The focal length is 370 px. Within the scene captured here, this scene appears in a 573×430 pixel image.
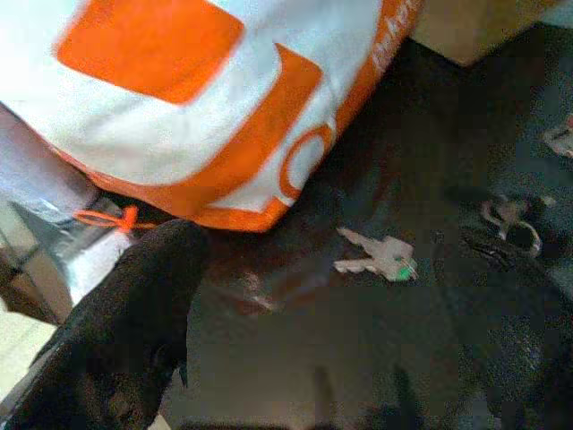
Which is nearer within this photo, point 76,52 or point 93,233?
point 76,52

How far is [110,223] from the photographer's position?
29.5cm

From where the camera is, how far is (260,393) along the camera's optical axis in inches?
9.19

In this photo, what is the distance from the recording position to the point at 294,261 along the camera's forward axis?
26.4cm

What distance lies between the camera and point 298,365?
0.23 metres

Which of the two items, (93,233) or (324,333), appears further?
(93,233)

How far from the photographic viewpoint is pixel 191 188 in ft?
0.65

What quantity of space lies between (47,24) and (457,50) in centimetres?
29.2

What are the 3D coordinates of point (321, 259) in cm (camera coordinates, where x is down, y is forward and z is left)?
(3.2, 26.1, -2.3)

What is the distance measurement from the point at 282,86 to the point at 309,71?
0.065 feet

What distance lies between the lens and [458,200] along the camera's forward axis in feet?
0.84

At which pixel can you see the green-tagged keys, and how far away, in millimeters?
(381, 260), 248 millimeters

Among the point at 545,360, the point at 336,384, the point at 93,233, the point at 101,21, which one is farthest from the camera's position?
the point at 93,233

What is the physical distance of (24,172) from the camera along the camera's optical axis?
24.4 cm

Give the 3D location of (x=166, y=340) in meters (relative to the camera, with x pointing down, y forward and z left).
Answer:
(0.026, 0.074, 0.025)

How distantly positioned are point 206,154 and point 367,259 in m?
0.13

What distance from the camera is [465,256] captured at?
3.35 inches

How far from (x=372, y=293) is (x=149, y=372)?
0.19 m
